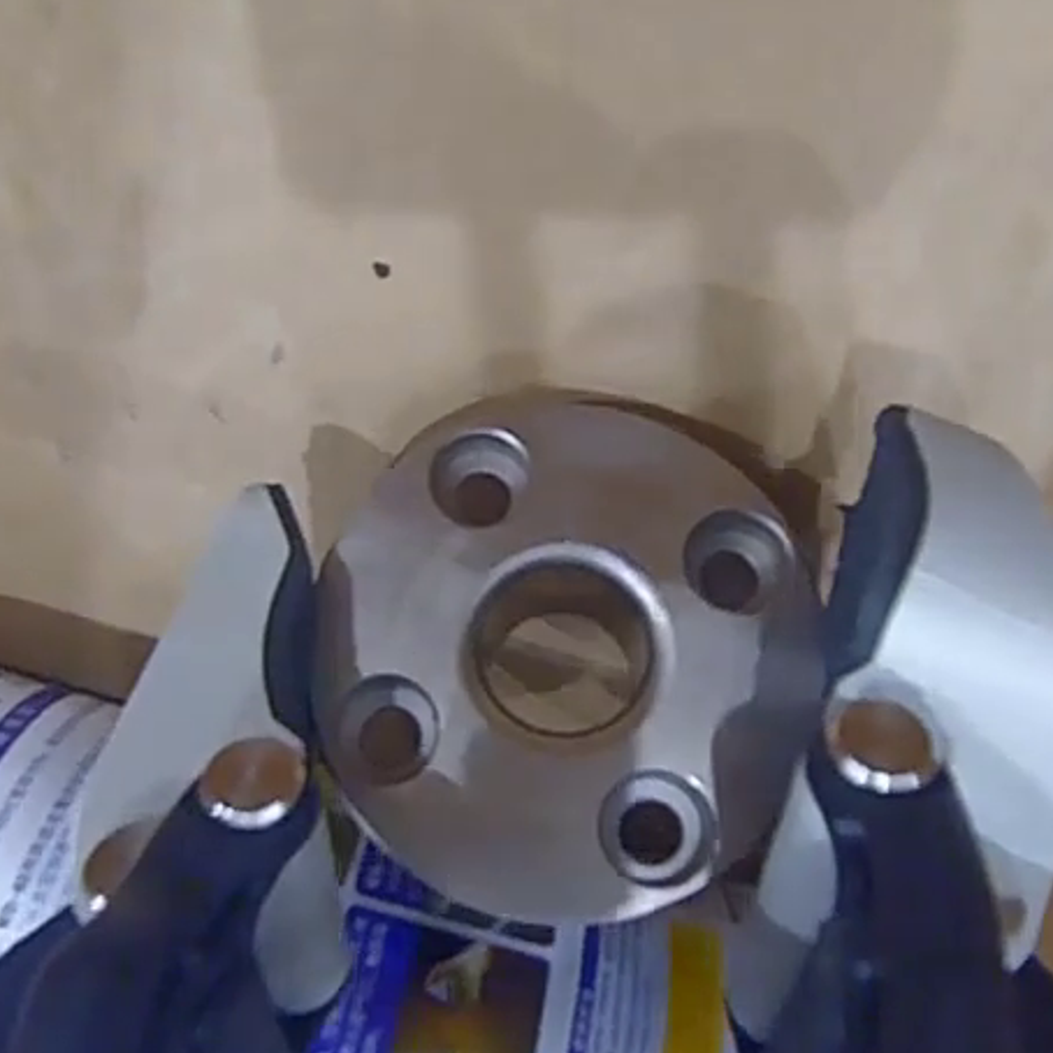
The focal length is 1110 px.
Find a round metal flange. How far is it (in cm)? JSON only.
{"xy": [546, 590], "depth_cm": 11.9}
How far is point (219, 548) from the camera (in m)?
0.12
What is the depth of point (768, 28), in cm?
10.9
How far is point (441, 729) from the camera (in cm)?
11.3
